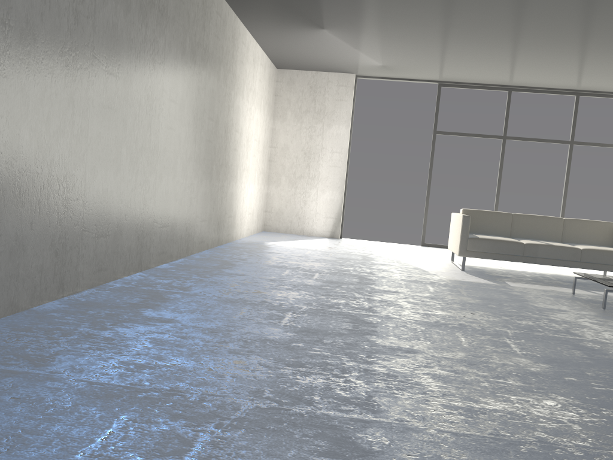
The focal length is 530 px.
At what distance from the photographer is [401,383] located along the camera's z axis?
2.06 m

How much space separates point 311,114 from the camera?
8092 mm

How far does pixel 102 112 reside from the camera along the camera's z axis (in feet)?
10.3

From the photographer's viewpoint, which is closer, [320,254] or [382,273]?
[382,273]

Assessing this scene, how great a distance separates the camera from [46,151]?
265 centimetres

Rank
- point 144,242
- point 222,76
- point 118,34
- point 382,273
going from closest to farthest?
1. point 118,34
2. point 144,242
3. point 382,273
4. point 222,76

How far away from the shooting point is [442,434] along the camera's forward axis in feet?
5.39

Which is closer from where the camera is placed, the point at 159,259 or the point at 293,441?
the point at 293,441

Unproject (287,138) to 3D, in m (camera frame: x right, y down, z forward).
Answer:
(-0.29, -1.40, 8.16)

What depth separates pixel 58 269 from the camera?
285cm

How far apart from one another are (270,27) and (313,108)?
7.07ft

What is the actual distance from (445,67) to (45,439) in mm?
6819

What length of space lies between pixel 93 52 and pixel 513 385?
2.74 metres

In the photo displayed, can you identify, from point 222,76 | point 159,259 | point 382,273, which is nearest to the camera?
point 159,259

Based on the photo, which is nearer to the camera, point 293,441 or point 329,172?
point 293,441

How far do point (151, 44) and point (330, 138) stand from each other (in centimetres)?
460

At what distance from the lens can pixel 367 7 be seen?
510cm

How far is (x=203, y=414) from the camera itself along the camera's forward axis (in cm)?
163

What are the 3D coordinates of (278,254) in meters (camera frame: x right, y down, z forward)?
(-0.30, 0.26, 5.60)

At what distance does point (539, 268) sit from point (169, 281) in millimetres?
4863

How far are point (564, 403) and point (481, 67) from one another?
581cm

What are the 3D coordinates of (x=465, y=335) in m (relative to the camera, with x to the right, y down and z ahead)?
(0.87, 0.58, 2.91)

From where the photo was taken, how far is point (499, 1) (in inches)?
183
